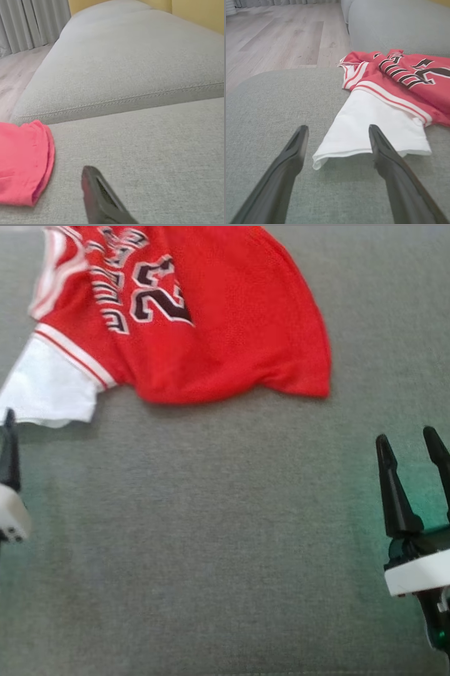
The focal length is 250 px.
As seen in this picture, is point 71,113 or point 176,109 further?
point 71,113

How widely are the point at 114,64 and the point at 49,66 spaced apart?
249 mm

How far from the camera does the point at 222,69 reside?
1.858ft

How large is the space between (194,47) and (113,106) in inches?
9.49

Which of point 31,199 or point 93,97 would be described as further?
point 93,97

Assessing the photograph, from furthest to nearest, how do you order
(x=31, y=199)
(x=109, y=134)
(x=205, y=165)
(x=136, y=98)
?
(x=136, y=98)
(x=109, y=134)
(x=205, y=165)
(x=31, y=199)

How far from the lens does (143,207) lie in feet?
0.658

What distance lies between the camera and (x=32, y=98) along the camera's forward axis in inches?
23.29

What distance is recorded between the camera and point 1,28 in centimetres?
342.5

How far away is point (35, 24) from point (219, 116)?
3530mm

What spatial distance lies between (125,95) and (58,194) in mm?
351

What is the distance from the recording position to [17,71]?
8.201 feet

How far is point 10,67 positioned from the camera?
8.965 ft

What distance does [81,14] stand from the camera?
2.153 m

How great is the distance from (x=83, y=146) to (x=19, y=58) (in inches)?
122.37

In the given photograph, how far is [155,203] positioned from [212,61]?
44.5 cm

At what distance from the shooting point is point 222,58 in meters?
0.603

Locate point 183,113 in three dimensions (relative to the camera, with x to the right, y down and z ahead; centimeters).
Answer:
(8.3, 0.4, 35.8)

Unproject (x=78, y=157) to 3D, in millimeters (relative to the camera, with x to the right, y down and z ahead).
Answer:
(-34, 48, 275)

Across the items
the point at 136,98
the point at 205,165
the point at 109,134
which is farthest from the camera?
the point at 136,98

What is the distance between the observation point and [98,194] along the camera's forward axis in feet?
0.294

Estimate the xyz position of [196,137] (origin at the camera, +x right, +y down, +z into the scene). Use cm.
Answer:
(8.0, 2.7, 29.0)
